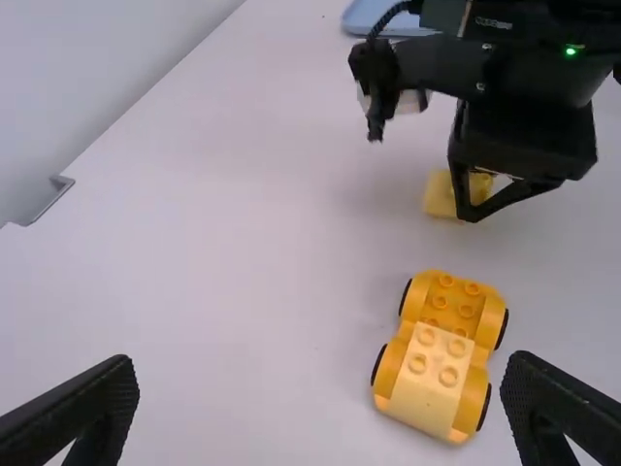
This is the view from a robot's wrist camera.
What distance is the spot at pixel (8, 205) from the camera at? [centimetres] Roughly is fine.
That's 39 cm.
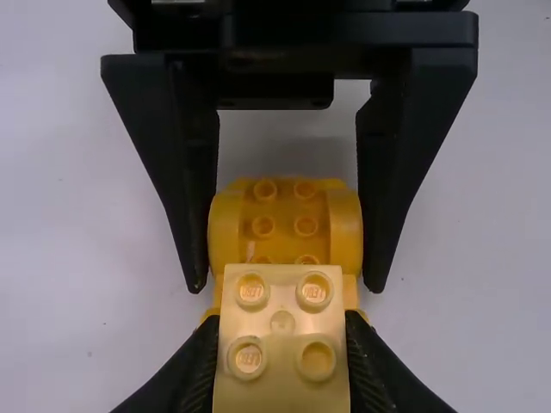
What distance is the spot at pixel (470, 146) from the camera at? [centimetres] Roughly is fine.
That's 17 cm.
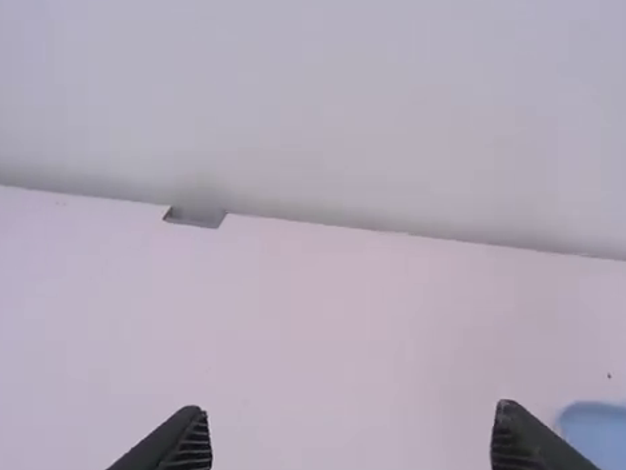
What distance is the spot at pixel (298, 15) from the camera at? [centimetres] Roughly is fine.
That's 48 cm.
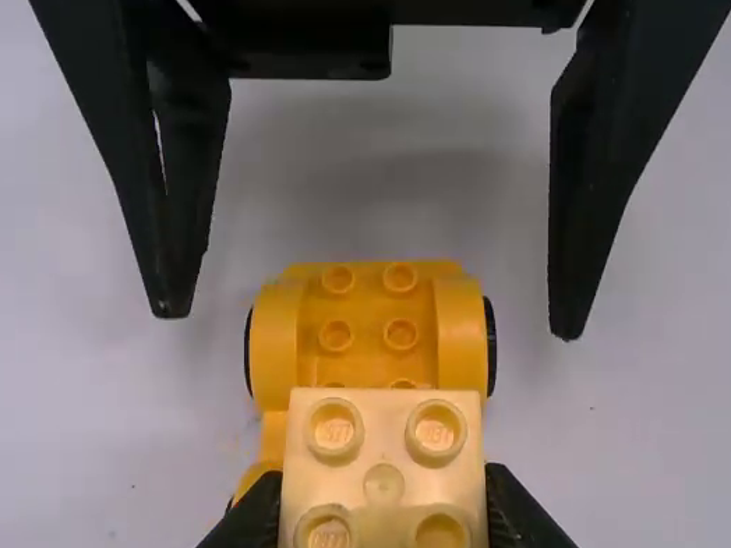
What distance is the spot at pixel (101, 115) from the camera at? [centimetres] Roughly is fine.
That's 12 cm.
